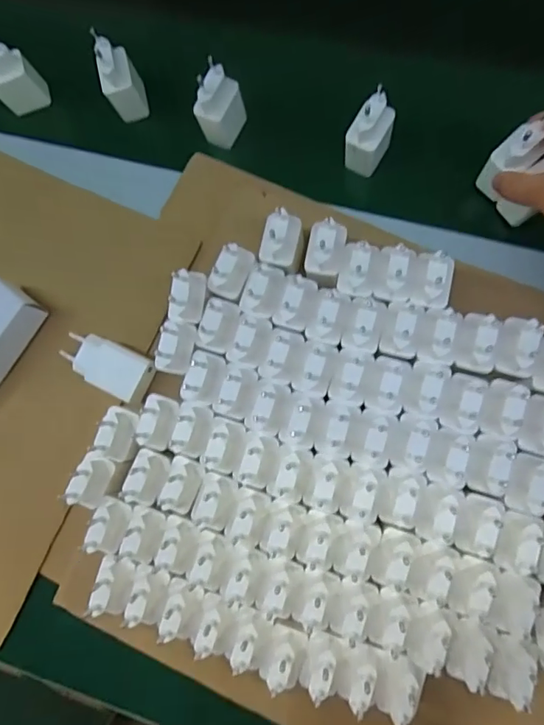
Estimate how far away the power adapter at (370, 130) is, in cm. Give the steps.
Opposite edges: (385, 92), (345, 167)
Real span ~ 7.0 cm
Apparent span = sqrt((385 - 345)**2 + (167 - 92)**2) = 85 px
Focal length ~ 500 px
Depth = focal length * real span / apparent span = 500 * 7.0 / 85 = 41.2 cm
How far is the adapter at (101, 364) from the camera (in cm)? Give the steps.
Opposite edges: (60, 350), (145, 393)
Real span ~ 8.0 cm
Apparent span = sqrt((145 - 60)**2 + (393 - 350)**2) = 95 px
Depth = focal length * real span / apparent span = 500 * 8.0 / 95 = 42.1 cm
